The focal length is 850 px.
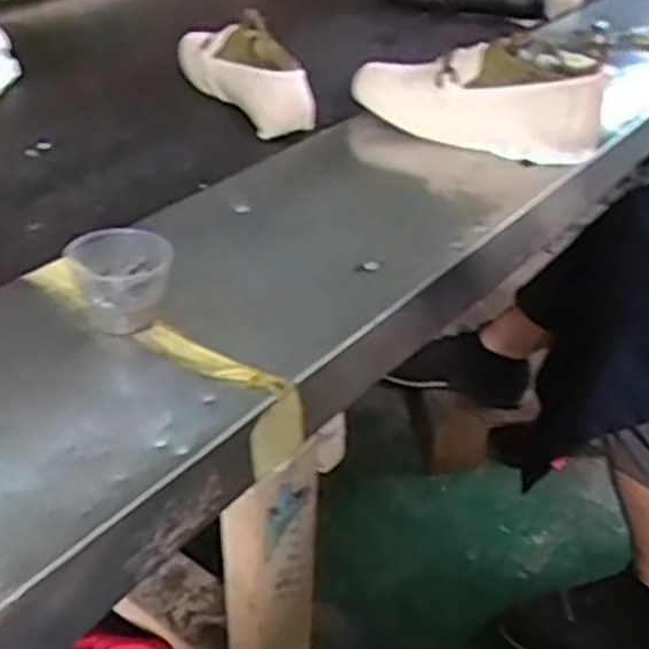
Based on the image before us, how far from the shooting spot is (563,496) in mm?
1388

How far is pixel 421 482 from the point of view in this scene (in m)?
1.391

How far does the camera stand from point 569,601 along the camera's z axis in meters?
1.138

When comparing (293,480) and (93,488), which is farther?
(293,480)

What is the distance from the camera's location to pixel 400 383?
1456 millimetres

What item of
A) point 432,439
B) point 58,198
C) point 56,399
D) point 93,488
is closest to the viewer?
point 93,488

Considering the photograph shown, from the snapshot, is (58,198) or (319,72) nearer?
(58,198)

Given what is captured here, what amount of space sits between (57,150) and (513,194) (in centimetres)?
45.9

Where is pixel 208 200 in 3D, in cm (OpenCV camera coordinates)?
(-9.6, -10.2, 70.9)

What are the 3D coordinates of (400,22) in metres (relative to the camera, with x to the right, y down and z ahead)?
(0.108, -0.431, 1.223)

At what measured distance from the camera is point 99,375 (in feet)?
1.720

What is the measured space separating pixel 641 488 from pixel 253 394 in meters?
0.631

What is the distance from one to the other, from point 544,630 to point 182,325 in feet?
2.577

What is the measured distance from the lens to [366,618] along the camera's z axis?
45.12 inches

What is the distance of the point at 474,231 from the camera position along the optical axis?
27.28 inches

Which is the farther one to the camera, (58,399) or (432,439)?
(432,439)

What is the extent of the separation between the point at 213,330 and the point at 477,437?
869 millimetres

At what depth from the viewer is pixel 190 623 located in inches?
41.48

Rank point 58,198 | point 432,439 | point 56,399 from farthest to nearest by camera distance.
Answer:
point 432,439, point 58,198, point 56,399

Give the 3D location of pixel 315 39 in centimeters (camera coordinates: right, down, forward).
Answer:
(-1.3, -45.2, 136.1)

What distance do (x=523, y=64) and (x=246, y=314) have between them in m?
0.374

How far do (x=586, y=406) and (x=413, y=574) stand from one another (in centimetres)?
42.4

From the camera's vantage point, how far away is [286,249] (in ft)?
2.284
